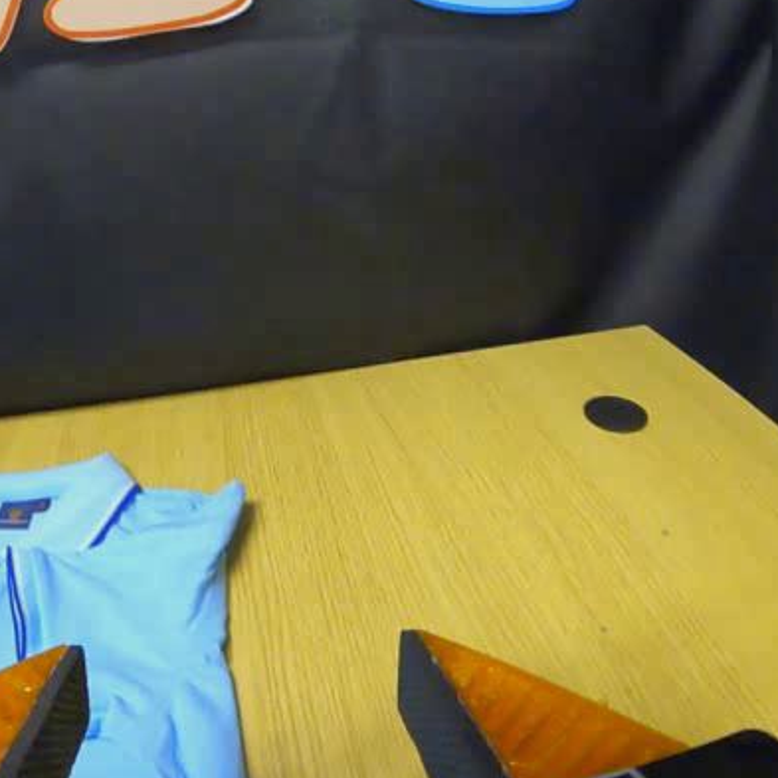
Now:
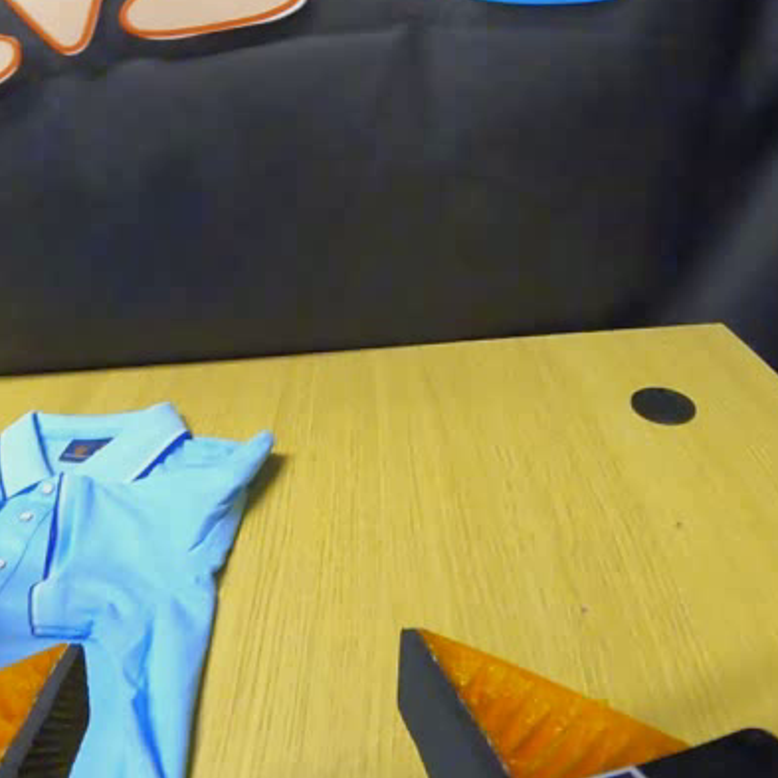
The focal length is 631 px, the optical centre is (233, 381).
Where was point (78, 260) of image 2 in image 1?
out of view
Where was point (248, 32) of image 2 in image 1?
[184, 36]
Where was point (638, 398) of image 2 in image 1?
[590, 408]
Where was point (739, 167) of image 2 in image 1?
[664, 175]
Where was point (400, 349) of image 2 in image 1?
[337, 373]
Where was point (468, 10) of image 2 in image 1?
[418, 18]
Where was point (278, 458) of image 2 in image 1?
[249, 508]
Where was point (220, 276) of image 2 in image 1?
[144, 305]
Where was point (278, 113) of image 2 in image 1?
[213, 126]
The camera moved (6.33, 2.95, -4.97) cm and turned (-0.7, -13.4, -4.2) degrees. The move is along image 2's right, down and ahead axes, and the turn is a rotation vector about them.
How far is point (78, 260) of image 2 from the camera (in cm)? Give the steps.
Match in image 1: out of view, so can't triangulate
Depth by eye ≈ 55.9 cm
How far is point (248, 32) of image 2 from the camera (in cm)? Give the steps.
Match in image 1: (184, 36)
Lens distortion: too large to triangulate
Depth by eye ≈ 42.4 cm
